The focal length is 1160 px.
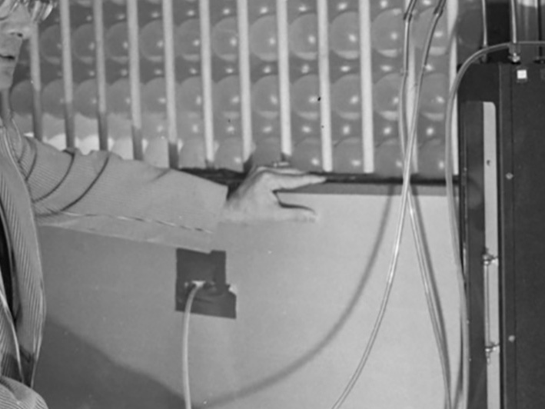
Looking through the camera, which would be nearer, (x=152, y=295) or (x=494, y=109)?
(x=494, y=109)

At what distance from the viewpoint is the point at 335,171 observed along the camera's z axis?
1551mm

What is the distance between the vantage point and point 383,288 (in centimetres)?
152

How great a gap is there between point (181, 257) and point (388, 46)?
1.38ft

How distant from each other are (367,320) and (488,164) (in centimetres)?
37

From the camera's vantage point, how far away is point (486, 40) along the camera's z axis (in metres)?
1.39

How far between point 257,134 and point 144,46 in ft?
0.70

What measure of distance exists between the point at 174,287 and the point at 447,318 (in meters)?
0.41

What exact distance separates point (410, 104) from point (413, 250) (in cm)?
19

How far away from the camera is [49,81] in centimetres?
174

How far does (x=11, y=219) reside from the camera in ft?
4.69

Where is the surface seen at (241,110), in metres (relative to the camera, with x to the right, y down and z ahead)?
(-0.04, -0.13, 1.60)

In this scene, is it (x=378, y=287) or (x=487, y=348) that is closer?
(x=487, y=348)

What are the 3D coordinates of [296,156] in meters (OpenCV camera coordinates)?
(0.03, -0.07, 1.57)

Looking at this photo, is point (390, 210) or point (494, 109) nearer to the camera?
point (494, 109)

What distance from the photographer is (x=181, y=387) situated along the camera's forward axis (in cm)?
166

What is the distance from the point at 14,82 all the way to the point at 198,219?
397mm

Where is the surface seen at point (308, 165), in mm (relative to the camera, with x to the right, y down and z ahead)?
(49, -52, 1564)

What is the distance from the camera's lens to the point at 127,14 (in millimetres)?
1655

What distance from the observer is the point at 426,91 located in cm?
148

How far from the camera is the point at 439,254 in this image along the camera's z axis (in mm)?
1482
